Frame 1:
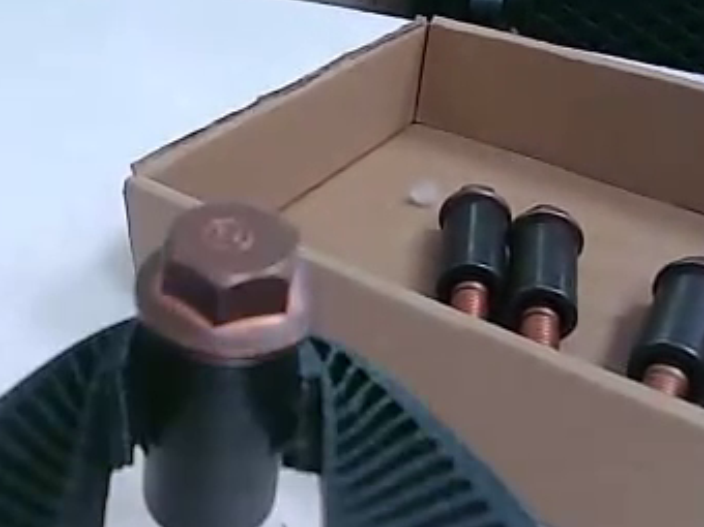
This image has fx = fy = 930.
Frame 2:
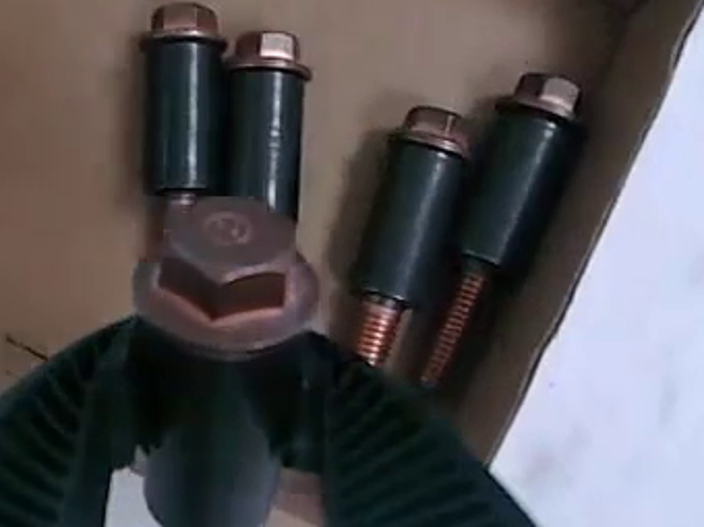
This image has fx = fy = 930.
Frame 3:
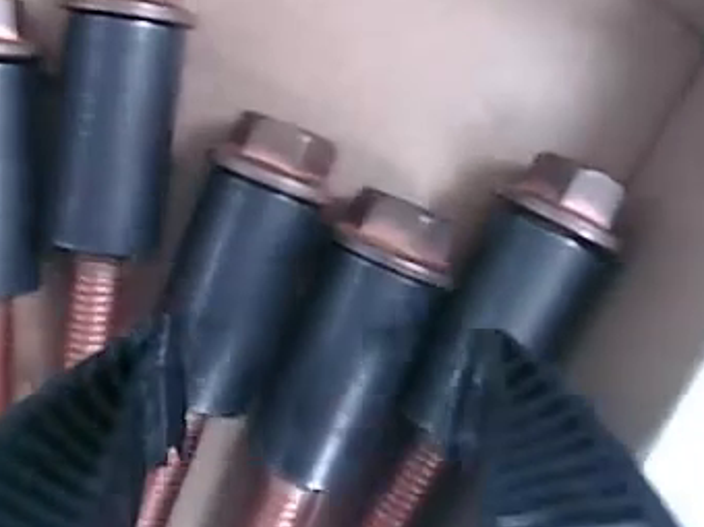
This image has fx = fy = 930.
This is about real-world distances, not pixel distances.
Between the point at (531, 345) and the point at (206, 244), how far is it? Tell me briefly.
It's about 5.5 cm.
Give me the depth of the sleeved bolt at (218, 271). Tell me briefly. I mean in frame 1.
I'd say 10.7 cm.
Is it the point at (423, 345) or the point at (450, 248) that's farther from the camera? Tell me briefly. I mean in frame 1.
The point at (450, 248) is more distant.
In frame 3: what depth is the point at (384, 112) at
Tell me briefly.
16.7 cm.
